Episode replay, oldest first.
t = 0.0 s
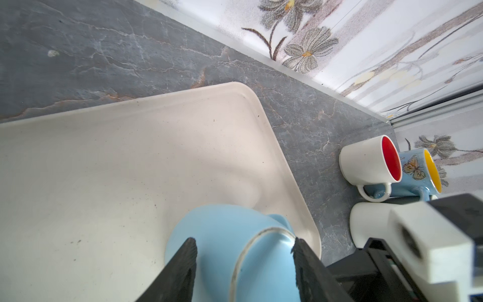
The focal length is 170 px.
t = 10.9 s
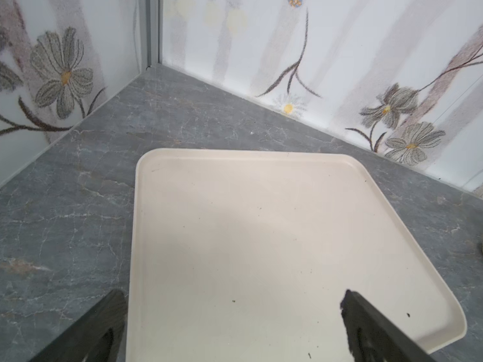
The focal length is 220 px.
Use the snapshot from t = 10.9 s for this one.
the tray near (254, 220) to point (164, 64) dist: 40.0 centimetres
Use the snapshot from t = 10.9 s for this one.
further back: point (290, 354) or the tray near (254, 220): the tray near (254, 220)
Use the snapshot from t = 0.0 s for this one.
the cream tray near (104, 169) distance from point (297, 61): 37.9 centimetres
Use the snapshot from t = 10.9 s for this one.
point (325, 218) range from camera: 31.6 centimetres
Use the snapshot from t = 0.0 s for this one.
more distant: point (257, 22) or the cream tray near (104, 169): point (257, 22)
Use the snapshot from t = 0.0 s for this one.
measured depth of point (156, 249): 15.1 centimetres
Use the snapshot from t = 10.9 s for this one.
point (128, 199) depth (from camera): 24.8 centimetres
